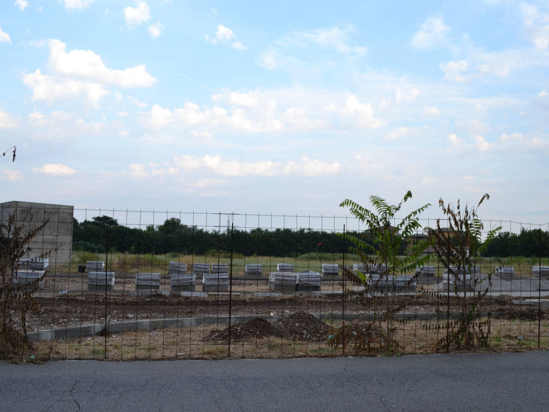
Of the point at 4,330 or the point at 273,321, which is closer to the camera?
the point at 4,330

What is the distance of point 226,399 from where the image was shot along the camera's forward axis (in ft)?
20.4

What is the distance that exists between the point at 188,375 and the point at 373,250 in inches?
158

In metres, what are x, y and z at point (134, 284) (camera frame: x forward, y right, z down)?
(22.98, -6.60, 3.71)

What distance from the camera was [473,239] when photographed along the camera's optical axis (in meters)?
9.17

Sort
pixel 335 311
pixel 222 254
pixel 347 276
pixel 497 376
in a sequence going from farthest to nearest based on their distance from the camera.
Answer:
pixel 222 254 → pixel 335 311 → pixel 347 276 → pixel 497 376

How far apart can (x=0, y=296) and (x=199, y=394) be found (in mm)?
4187

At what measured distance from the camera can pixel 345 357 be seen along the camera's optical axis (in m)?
8.50

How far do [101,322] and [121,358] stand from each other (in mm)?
4986

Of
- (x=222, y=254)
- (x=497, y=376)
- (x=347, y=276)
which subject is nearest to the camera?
(x=497, y=376)

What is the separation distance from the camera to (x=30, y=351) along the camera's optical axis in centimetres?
817

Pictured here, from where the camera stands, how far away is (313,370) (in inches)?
301

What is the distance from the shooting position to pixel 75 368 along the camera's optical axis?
7.53 meters

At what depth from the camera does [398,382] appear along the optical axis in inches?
276

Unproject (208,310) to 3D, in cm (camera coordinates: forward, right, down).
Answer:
(1549, -212, 334)

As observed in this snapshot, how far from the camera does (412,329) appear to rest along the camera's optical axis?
11.6m

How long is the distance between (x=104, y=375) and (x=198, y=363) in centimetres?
148

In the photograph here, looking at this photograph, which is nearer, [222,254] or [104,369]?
[104,369]

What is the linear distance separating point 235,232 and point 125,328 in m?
3.67

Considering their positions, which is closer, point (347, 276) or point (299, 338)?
point (347, 276)

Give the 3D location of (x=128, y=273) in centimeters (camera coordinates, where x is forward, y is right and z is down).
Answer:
(2898, -871, 403)

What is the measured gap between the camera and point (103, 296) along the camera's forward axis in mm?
17820

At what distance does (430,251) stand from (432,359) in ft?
7.56
